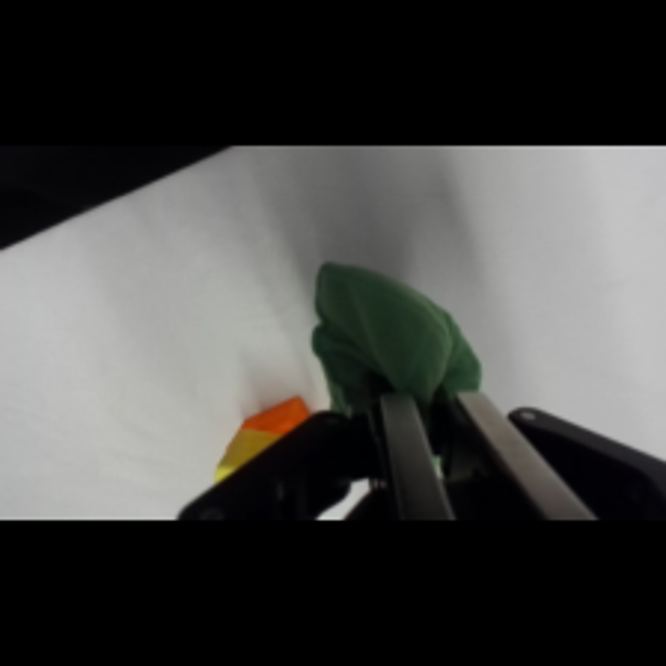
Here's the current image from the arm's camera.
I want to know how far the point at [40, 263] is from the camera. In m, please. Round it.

0.29m

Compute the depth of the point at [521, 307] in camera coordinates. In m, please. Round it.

0.29m

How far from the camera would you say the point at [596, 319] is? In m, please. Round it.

0.29m

